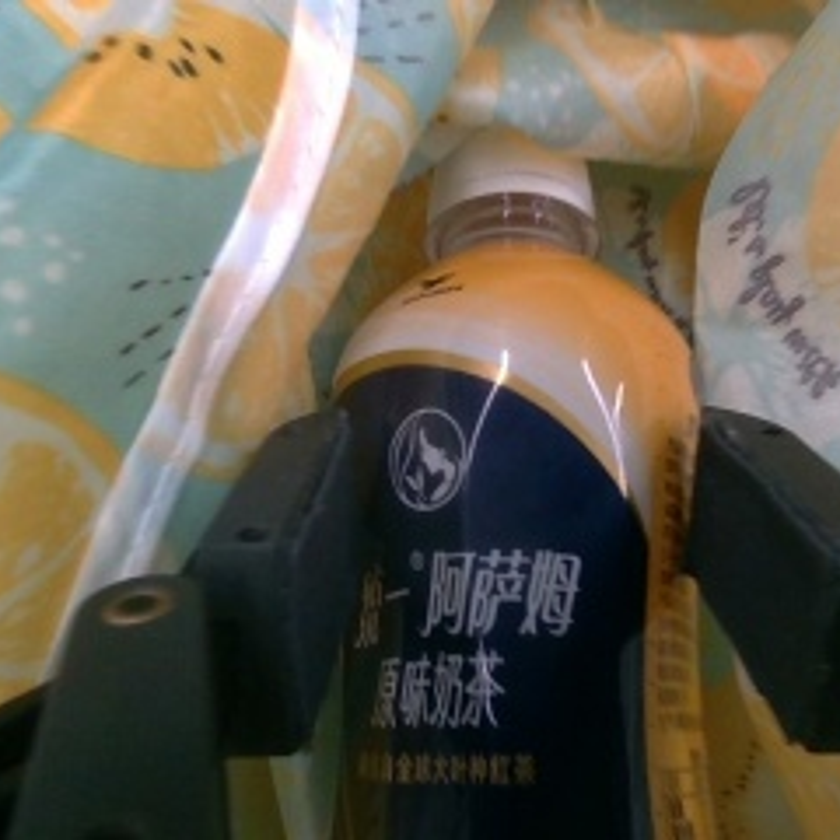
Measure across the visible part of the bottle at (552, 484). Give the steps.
Actual span ≈ 4.0 cm
Edge pixels: (369, 486), (688, 483)
Apparent span = √((688 - 369)² + (486 - 483)²) = 319 px
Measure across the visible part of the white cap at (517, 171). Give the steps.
Actual span ≈ 2.7 cm
Edge pixels: (438, 173), (585, 170)
Apparent span = √((585 - 438)² + (173 - 170)²) = 147 px
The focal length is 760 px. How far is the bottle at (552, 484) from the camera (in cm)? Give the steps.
Distance from the camera = focal length × actual span / apparent span = 760 × 4.0 / 319 = 9.5 cm
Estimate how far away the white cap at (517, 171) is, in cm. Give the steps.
Distance from the camera = focal length × actual span / apparent span = 760 × 2.7 / 147 = 14.0 cm
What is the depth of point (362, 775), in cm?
9.0
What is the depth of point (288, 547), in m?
0.068
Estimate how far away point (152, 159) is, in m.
0.101
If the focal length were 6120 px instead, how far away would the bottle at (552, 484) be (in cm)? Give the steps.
Distance from the camera = focal length × actual span / apparent span = 6120 × 4.0 / 319 = 76.7 cm
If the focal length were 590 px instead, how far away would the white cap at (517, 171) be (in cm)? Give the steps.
Distance from the camera = focal length × actual span / apparent span = 590 × 2.7 / 147 = 10.8 cm
